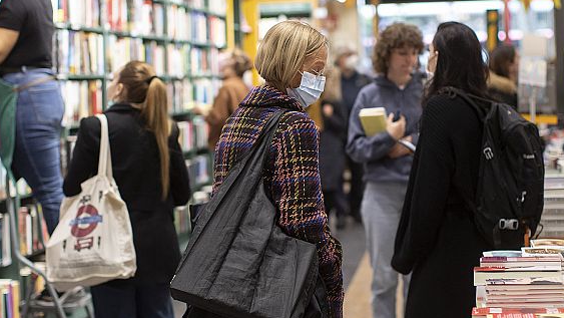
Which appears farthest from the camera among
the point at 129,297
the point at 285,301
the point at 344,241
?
the point at 344,241

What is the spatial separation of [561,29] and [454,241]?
16.4 feet

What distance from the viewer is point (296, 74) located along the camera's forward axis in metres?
2.85

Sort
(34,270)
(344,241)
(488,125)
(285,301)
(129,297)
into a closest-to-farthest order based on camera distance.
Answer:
(285,301), (488,125), (129,297), (34,270), (344,241)

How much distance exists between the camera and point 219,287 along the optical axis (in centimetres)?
260

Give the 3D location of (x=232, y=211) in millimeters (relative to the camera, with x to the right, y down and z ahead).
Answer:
(-130, 138, 2677)

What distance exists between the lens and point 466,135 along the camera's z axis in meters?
3.49

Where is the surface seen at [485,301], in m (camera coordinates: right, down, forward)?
(0.52, 0.37, 2.61)

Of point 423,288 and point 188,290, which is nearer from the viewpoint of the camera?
point 188,290

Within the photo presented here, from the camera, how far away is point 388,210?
5.01m

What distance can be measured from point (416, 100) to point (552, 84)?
360cm

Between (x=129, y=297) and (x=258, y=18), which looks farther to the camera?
(x=258, y=18)

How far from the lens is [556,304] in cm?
248

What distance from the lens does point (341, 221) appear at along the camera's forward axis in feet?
35.3

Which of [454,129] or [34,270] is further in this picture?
[34,270]

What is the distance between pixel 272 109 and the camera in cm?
282

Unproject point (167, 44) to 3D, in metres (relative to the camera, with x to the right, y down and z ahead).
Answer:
(-1.03, -1.03, 9.06)

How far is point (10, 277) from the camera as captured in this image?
5547 mm

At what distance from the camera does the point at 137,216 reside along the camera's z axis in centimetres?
419

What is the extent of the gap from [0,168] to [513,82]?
3.39 meters

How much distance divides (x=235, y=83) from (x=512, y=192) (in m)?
4.30

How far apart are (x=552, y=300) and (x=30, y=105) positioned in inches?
124

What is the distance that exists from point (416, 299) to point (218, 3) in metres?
8.05
